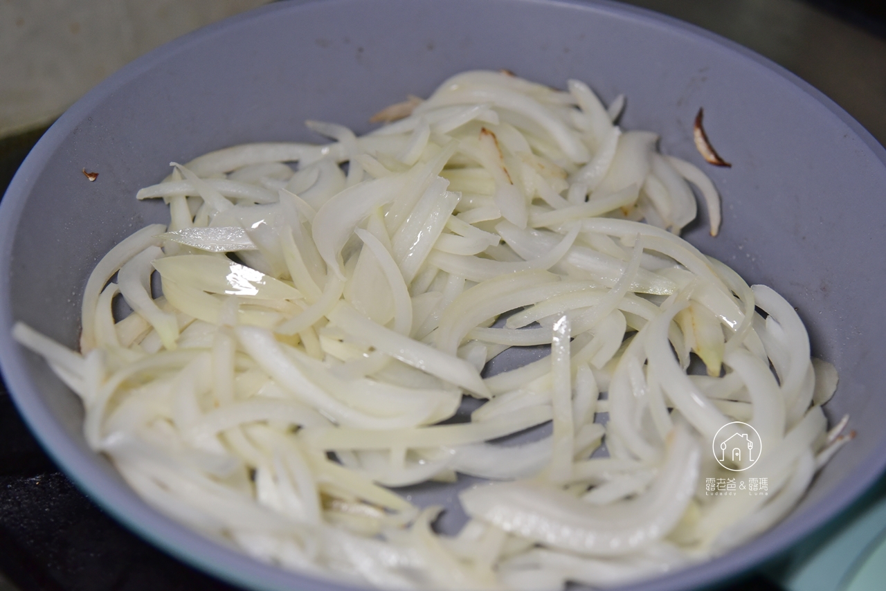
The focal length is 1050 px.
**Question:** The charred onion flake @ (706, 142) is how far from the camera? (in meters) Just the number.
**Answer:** 0.345

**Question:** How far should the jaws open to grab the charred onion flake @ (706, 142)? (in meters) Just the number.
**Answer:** 0.005

